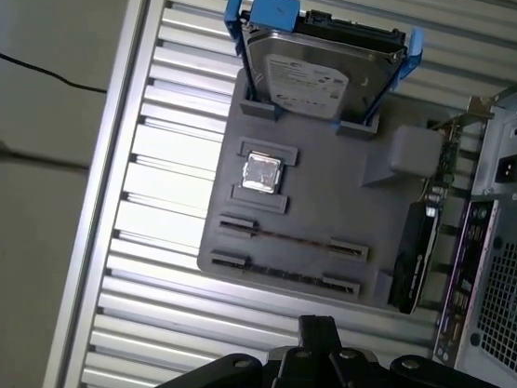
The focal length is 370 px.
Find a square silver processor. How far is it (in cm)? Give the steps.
Location: (262, 170)
Edge pixels: (243, 168), (279, 177)
Apparent span = sqrt((279 - 243)^2 + (177 - 168)^2) = 37 px
Actual span: about 3.5 cm
Depth = focal length * actual span / apparent span = 370 * 3.5 / 37 = 35.0 cm
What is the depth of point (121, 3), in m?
1.137
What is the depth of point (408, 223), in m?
0.325
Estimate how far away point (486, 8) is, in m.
0.367
